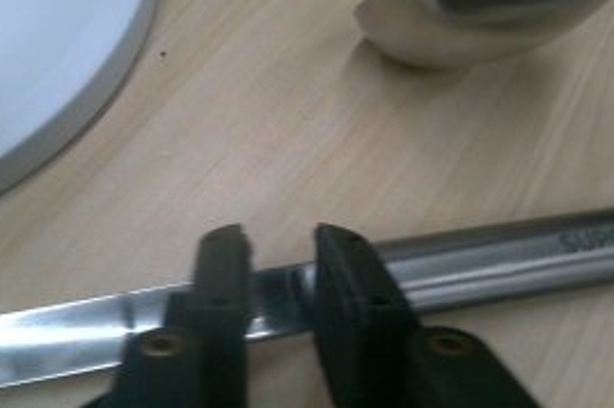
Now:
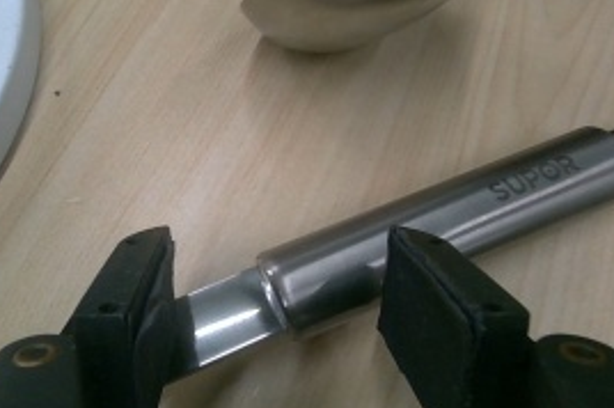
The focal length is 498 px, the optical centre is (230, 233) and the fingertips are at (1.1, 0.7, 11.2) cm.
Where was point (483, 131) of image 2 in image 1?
[551, 171]
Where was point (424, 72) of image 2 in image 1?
[506, 105]
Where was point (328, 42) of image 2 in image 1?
[431, 58]
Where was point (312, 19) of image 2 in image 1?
[425, 33]
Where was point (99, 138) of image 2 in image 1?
[194, 102]
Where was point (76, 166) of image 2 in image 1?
[170, 123]
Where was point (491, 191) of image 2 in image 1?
[560, 241]
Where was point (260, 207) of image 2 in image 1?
[331, 195]
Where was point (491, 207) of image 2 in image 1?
[552, 253]
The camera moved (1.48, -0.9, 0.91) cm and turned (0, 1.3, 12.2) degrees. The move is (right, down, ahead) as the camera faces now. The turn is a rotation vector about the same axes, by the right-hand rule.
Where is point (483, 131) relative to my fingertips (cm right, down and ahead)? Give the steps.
In image 1: (551, 171)
Lens distortion: small
With the camera's turn undone = (551, 171) rotated by (0, -1.3, -12.2) degrees = (515, 108)
Disparity in x = 515 - 483 = 32 px
Pixels from centre = 515 - 230 = 285 px
Depth = (focal length * move right - pixels from centre * move ahead) / disparity = (498 * 1.48 - 285 * 0.91) / 32 = (737.04 - 259.35) / 32 = 477.69 / 32 = 14.9 cm
Right of the camera = (x - centre x) * depth / focal length = (483 - 230) * 14.9 / 498 = 7.6 cm
Down from the camera = (y - centre y) * depth / focal length = (131 - 233) * 14.9 / 498 = -3.1 cm
From the fingertips = (right, down, depth) - fingertips = (7.6, -3.1, 14.9) - (1.1, 0.7, 11.2) = (6.5, -3.8, 3.7) cm
Would the fingertips close on that exact spot? no
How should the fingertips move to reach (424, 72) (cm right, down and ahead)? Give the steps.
In image 1: (506, 105)
Lens distortion: small
With the camera's turn undone = (506, 105) rotated by (0, -1.3, -12.2) degrees = (459, 53)
Disparity in x = 459 - 424 = 35 px
Pixels from centre = 459 - 230 = 229 px
Depth = (focal length * move right - pixels from centre * move ahead) / disparity = (498 * 1.48 - 229 * 0.91) / 35 = (737.04 - 208.39) / 35 = 528.65 / 35 = 15.1 cm
Right of the camera = (x - centre x) * depth / focal length = (424 - 230) * 15.1 / 498 = 5.9 cm
Down from the camera = (y - centre y) * depth / focal length = (72 - 233) * 15.1 / 498 = -4.9 cm
From the fingertips = (right, down, depth) - fingertips = (5.9, -4.9, 15.1) - (1.1, 0.7, 11.2) = (4.8, -5.6, 3.9) cm
Would the fingertips close on that exact spot? no
